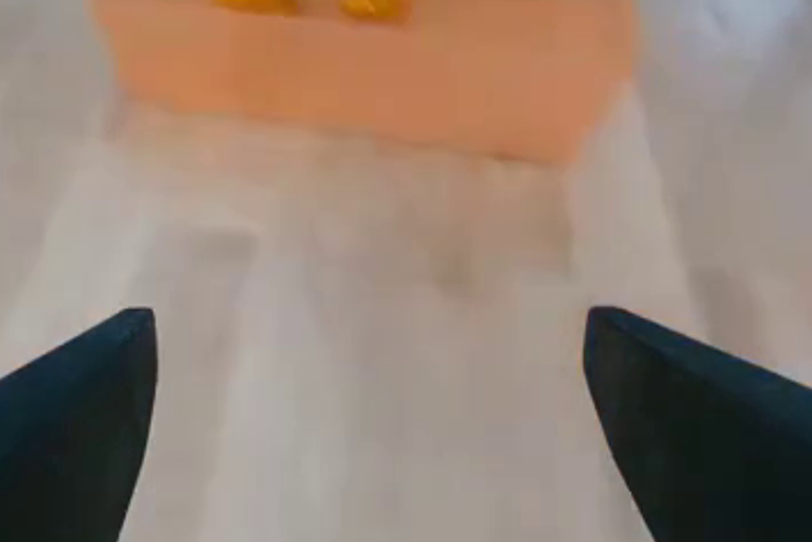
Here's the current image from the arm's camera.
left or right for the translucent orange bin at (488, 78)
right

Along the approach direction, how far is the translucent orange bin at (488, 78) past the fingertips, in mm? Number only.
227

